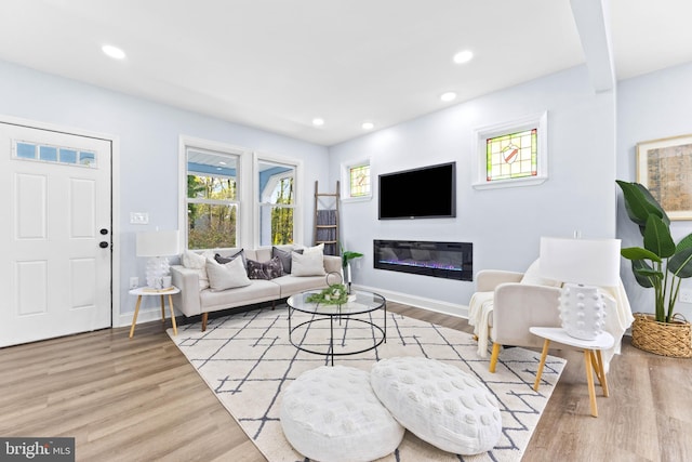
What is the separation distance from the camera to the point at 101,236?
10.6 feet

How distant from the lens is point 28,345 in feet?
9.14

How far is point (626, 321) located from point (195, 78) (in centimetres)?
435

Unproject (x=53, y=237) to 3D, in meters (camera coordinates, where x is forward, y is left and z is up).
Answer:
(2.96, 2.85, -0.06)

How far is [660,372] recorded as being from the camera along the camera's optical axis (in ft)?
7.39

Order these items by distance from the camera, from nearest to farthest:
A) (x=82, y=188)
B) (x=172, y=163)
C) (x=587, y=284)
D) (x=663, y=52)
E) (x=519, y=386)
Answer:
(x=587, y=284) → (x=519, y=386) → (x=663, y=52) → (x=82, y=188) → (x=172, y=163)

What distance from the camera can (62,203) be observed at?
3.00 m

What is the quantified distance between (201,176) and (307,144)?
188cm

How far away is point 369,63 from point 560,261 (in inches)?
90.4

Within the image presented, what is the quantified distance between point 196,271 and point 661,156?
15.6 ft

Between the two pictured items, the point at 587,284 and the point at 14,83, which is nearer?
the point at 587,284

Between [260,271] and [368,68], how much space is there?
2.67 m

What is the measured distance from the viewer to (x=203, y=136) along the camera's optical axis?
401 centimetres

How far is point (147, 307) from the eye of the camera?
11.5 ft

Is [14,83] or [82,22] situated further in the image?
[14,83]

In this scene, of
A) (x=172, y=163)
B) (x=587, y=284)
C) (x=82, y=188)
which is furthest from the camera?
(x=172, y=163)

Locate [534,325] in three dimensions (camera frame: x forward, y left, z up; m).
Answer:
(2.15, -1.34, -0.67)

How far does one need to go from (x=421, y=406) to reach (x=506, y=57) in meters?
2.95

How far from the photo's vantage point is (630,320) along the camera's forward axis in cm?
228

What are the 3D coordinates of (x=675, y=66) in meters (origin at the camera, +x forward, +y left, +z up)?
(2.82, -3.06, 1.53)

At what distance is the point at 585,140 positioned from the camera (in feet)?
9.36

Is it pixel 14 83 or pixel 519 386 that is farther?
pixel 14 83

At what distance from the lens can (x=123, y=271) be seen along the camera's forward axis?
3355 millimetres
